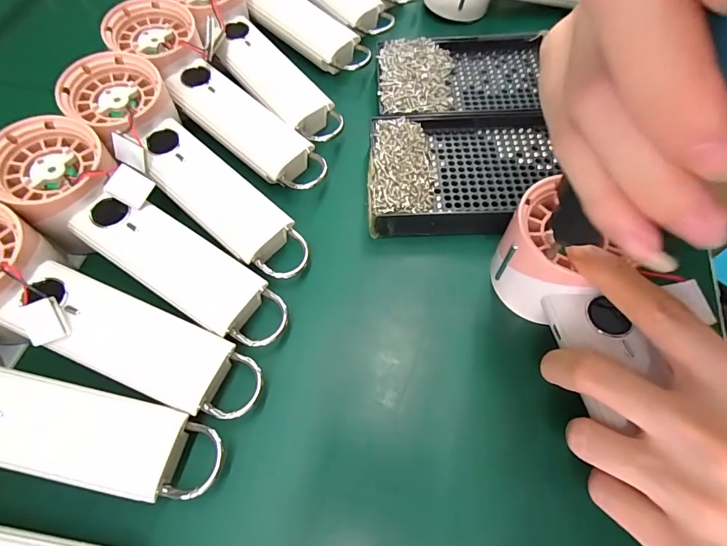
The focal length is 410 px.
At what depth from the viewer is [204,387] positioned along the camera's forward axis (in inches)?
8.27

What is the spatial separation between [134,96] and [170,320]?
159mm

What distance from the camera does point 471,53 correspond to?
1.104 feet

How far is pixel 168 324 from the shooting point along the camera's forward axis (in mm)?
225

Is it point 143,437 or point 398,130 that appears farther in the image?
point 398,130

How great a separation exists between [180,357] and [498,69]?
31.3cm

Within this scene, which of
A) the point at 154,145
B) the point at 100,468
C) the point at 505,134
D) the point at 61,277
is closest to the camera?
the point at 100,468

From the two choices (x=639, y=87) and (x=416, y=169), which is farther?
(x=416, y=169)

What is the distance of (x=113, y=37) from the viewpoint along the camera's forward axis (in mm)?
289

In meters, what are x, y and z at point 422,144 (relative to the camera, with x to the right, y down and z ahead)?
(0.041, -0.090, 0.286)

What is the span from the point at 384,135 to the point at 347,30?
12.8 centimetres

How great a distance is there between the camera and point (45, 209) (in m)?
0.223

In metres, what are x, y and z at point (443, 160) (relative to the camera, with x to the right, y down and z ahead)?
(0.055, -0.078, 0.282)

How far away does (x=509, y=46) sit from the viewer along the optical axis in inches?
13.25

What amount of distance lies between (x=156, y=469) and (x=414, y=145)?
0.789ft

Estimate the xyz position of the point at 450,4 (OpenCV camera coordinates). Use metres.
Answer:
(0.077, -0.239, 0.364)

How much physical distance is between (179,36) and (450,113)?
0.686ft

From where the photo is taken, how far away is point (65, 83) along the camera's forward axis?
25.9 cm

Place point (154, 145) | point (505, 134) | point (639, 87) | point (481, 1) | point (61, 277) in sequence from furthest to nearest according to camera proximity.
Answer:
point (481, 1) → point (505, 134) → point (154, 145) → point (61, 277) → point (639, 87)

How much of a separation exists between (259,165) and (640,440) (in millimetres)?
255

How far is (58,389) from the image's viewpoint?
200mm

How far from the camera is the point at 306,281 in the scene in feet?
0.846

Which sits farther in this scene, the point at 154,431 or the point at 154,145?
the point at 154,145
